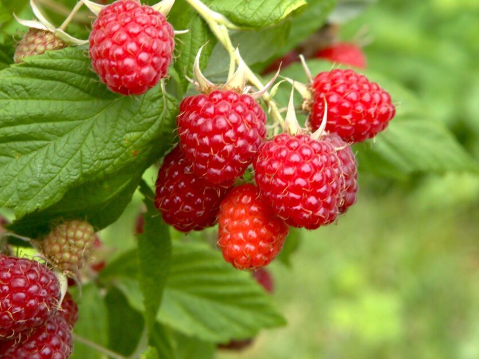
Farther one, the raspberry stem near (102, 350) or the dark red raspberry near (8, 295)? raspberry stem
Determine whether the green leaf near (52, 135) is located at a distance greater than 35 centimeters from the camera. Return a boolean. False
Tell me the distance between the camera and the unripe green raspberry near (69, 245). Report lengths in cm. 25.8
